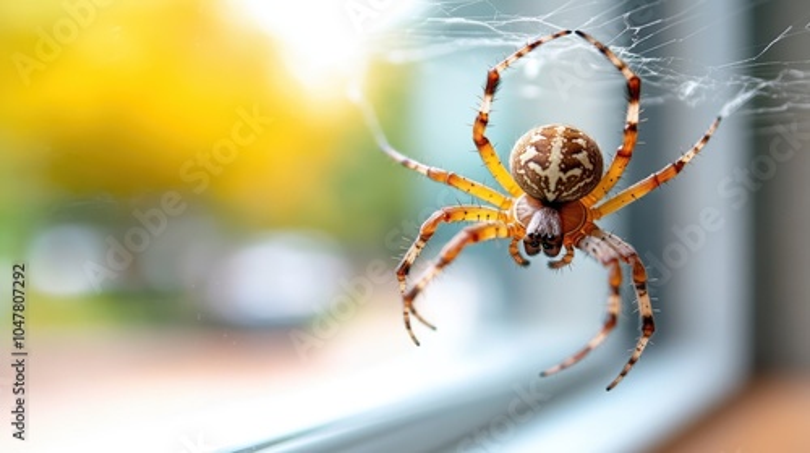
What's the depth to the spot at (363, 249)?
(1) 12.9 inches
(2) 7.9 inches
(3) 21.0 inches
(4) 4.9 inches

(2)

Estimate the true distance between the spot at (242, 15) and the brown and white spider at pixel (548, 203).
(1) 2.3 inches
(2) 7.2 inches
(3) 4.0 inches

(1)

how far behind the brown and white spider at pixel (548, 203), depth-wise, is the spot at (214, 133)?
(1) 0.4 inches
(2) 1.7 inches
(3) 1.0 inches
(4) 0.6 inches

(3)

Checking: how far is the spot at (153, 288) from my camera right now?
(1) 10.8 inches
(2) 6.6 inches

(2)

